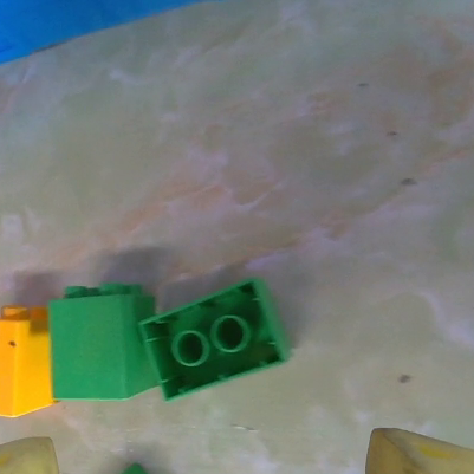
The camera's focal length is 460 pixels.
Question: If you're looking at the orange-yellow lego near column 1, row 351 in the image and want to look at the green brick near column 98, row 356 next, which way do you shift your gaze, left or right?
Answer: right

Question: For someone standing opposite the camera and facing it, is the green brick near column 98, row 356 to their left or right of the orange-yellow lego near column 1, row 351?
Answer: left

